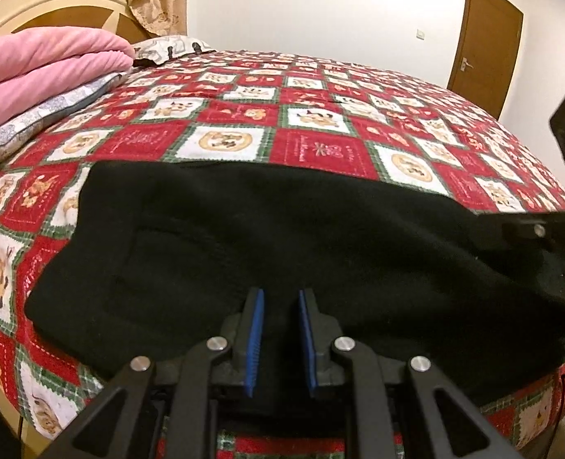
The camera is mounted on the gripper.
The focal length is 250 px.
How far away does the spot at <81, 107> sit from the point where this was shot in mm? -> About 358mm
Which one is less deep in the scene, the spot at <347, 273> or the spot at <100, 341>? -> The spot at <100, 341>
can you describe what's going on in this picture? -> a gripper with dark fingers is positioned over a piece of black cloth on a bed. the bed has a red, white and green patterned cover, with some folded pink bedding off to the left. there's a white wall and a brown door in the background.
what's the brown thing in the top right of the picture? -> a door
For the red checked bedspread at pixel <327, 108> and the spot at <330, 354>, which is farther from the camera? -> The red checked bedspread at pixel <327, 108>
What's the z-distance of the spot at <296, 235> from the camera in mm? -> About 134mm
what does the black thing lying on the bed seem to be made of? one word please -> fabric
